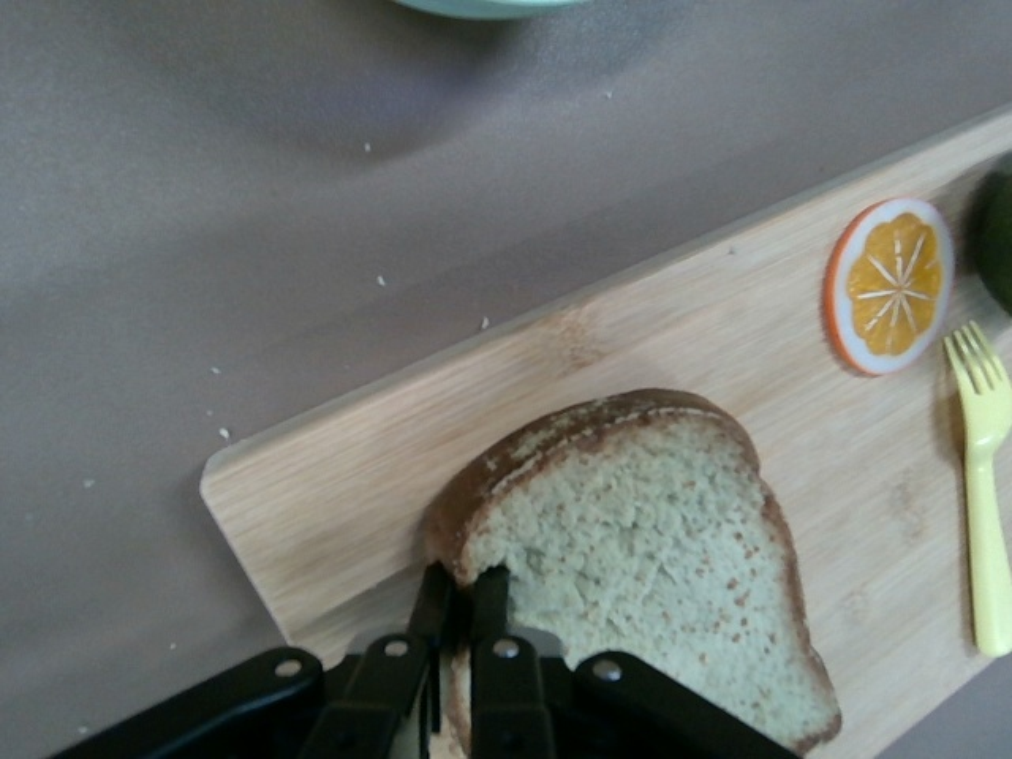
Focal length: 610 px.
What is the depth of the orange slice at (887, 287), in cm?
19.8
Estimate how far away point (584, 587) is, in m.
0.157
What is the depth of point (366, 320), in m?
0.160
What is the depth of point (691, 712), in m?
0.099
